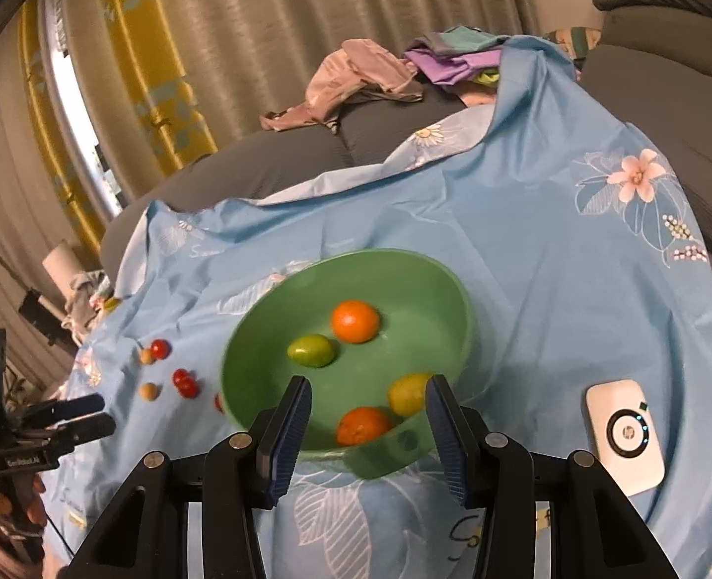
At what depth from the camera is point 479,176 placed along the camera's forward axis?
0.500m

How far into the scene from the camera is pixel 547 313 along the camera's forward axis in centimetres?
26.5

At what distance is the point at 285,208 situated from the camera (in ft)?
2.070

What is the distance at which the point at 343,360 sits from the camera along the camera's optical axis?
0.982 feet

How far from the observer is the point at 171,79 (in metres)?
0.769

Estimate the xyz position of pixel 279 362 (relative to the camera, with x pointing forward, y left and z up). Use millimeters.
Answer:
(295, 78, -72)

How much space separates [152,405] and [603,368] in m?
0.533

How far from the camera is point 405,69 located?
0.490m

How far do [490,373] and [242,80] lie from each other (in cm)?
113.4

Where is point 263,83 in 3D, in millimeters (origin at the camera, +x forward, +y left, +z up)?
(868, 332, 728)

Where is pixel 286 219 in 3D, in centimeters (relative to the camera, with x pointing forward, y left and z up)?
(64.1, 15.1, 15.2)

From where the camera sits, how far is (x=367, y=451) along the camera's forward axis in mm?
146

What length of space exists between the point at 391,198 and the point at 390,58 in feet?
0.964

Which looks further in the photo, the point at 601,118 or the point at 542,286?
the point at 601,118

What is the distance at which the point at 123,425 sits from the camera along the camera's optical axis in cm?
31.7

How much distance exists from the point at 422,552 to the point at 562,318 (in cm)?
24.6

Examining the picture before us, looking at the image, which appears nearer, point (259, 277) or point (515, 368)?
point (515, 368)

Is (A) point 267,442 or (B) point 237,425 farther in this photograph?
(B) point 237,425

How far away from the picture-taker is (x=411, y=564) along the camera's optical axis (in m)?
0.135

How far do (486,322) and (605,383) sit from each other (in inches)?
5.25

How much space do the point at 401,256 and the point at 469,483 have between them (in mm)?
241

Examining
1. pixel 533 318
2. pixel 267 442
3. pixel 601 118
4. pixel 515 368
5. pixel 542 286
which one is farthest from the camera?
pixel 601 118

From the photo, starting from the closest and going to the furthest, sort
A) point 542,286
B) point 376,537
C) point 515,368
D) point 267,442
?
point 267,442, point 376,537, point 515,368, point 542,286
